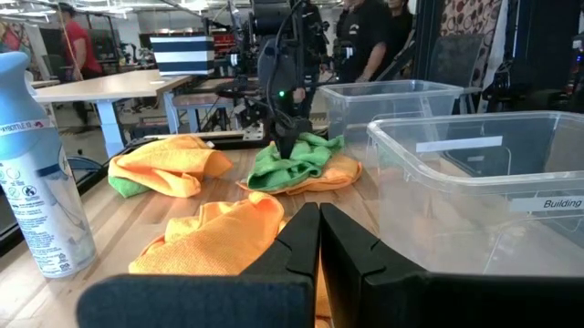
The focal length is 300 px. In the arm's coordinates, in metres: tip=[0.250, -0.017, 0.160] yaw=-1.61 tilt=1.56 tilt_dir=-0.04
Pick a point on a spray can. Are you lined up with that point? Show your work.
Spray can: pixel (37, 180)
Spot straight below the gripper: below the picture
Error right in the picture ≈ -0.277 m
Error up in the picture ≈ 0.179 m
Picture right, in the arm's axes = (cos(yaw), sin(yaw)) = (cos(-1.61), sin(-1.61)) = (-0.039, -0.999)
Picture up, in the arm's axes = (-sin(yaw), cos(yaw)) = (0.999, -0.039)
Move = error right × picture right + error up × picture up = -0.277 × (-0.039, -0.999) + 0.179 × (0.999, -0.039) = (0.190, 0.270) m
New position = tip + move = (0.250, -0.017) + (0.190, 0.270) = (0.440, 0.253) m
Length of the move = √(0.190² + 0.270²) = 0.330 m
Lined up (within 0.02 m)? 0.330 ≥ 0.02, so no
